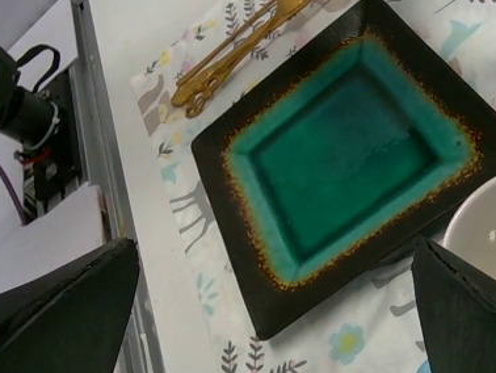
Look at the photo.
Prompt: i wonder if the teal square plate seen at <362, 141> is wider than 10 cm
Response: Yes.

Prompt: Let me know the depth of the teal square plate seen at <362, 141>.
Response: 38.0 cm.

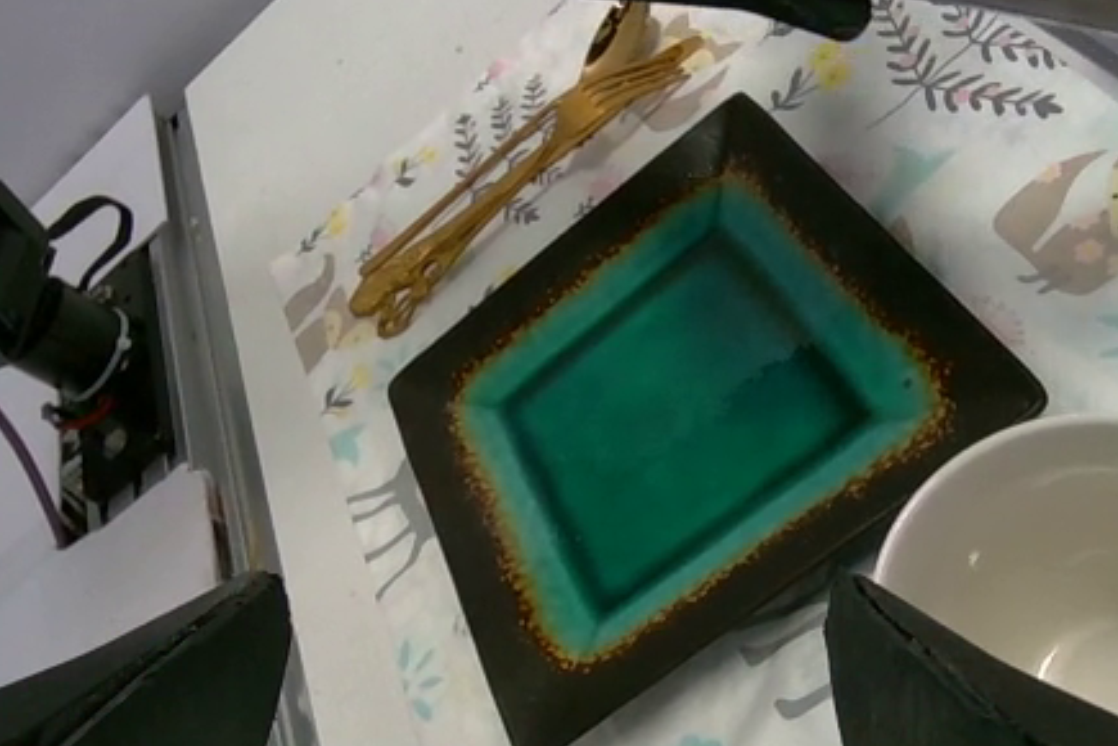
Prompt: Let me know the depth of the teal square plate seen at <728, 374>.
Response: 38.3 cm.

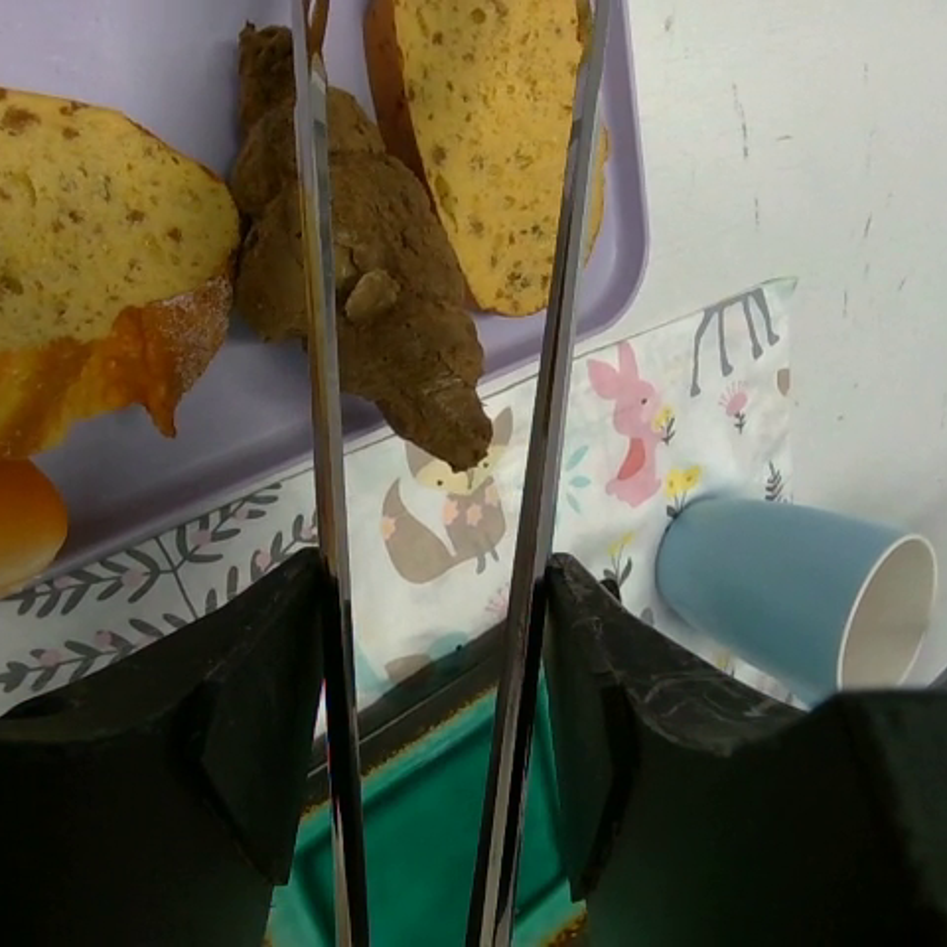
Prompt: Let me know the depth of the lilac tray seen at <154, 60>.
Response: 20.1 cm.

